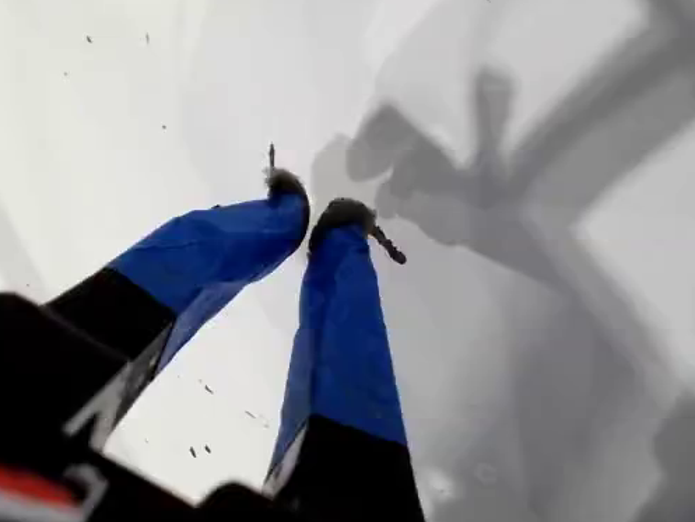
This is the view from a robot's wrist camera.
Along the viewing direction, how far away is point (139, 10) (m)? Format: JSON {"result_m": 0.184}
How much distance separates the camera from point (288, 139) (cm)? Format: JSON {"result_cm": 16.7}
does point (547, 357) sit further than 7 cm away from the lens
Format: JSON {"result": true}
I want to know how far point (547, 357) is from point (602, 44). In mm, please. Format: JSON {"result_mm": 65}
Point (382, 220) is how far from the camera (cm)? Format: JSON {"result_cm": 16.0}
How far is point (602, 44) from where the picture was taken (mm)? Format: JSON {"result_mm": 117}
